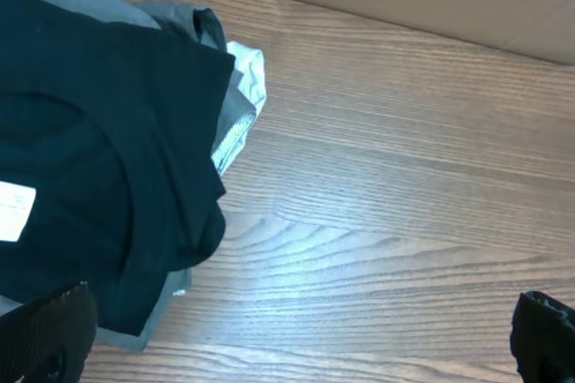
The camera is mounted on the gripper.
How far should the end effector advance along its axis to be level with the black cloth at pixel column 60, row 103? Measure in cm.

About 20.5 cm, forward only.

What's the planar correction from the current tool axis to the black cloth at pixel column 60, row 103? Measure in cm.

Go 16.4 cm left and 2.7 cm down.

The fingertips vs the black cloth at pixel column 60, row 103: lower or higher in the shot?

The fingertips are lower in the shot.

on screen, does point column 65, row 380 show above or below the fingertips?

Point column 65, row 380 appears below the fingertips in the picture.

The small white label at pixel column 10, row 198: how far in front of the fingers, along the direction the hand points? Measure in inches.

6.1 in forward.

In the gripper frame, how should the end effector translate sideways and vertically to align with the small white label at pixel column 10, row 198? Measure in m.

It's 0.181 m left and 0.071 m down.

